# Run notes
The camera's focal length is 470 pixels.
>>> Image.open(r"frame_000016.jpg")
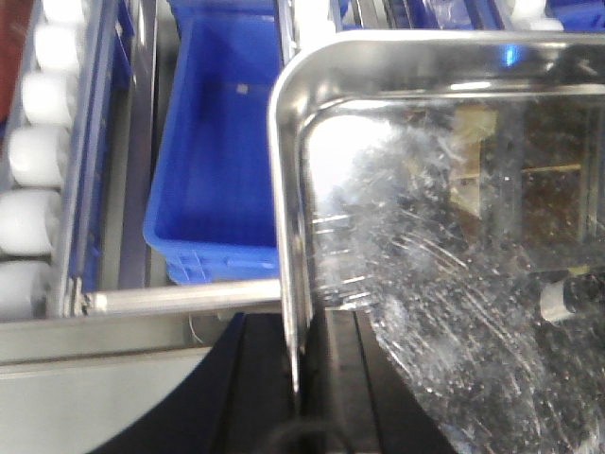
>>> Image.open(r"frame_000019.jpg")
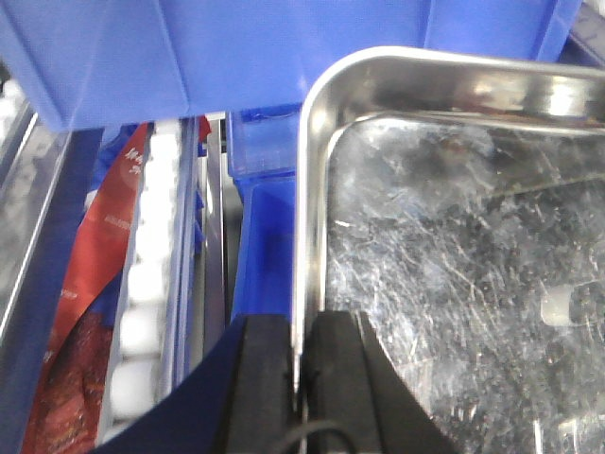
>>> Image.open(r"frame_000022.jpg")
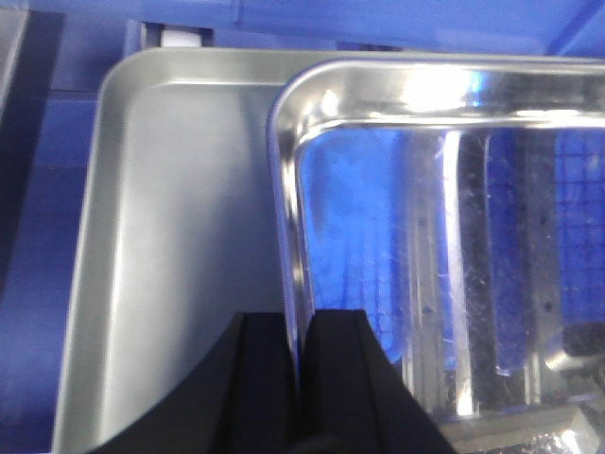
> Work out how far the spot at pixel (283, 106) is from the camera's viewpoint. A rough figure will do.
0.18m
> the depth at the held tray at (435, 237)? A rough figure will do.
0.19m
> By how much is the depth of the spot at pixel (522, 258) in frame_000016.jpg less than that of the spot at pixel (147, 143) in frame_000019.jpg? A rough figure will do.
0.26m
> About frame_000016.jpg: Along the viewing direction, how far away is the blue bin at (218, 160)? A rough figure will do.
0.81m
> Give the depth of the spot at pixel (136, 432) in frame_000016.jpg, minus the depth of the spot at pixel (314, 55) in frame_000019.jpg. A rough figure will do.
-0.28m
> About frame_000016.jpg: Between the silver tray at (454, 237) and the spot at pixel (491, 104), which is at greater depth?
the spot at pixel (491, 104)
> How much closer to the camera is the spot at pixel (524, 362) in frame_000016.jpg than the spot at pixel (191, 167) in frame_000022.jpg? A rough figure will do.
0.05m
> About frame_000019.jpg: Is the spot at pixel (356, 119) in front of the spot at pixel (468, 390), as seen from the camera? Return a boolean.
false
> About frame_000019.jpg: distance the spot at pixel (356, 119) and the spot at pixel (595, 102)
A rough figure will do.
0.10m
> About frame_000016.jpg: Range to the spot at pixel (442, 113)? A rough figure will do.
0.17m
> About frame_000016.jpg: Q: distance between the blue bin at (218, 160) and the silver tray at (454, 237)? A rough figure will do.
0.69m
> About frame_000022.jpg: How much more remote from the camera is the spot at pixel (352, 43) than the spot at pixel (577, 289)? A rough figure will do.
0.04m
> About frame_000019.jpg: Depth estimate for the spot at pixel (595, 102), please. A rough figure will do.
0.20m
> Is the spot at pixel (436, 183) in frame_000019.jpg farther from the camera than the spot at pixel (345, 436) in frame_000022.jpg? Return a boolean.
true
